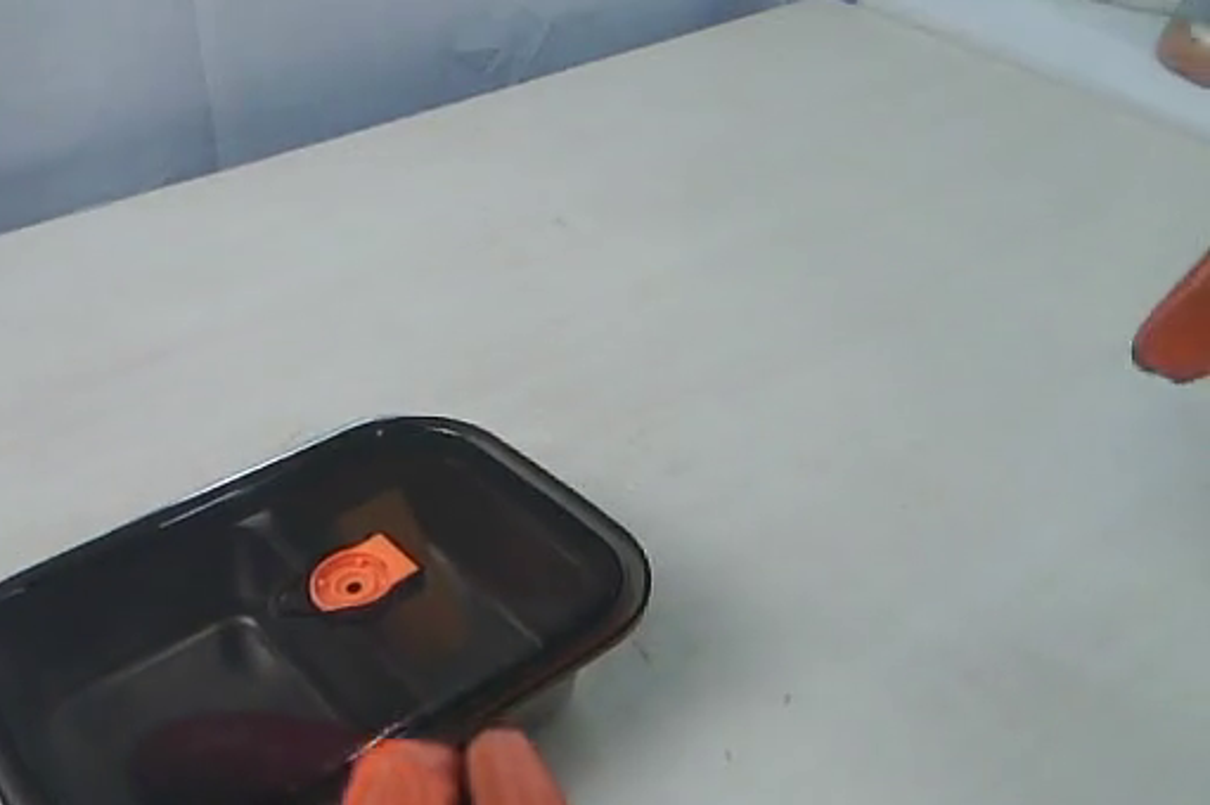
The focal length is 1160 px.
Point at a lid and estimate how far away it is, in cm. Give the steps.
Position in the image: (164, 692)
Edge pixels: (4, 798), (551, 476)
Size in pixels = √((551 − 4)² + (798 − 476)²) = 635 px
Actual size ≈ 22.5 cm
Depth = focal length × actual size / size in pixels = 1160 × 22.5 / 635 = 41.1 cm
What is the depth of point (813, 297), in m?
0.69
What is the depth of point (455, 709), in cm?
37.9
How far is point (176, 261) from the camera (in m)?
0.70
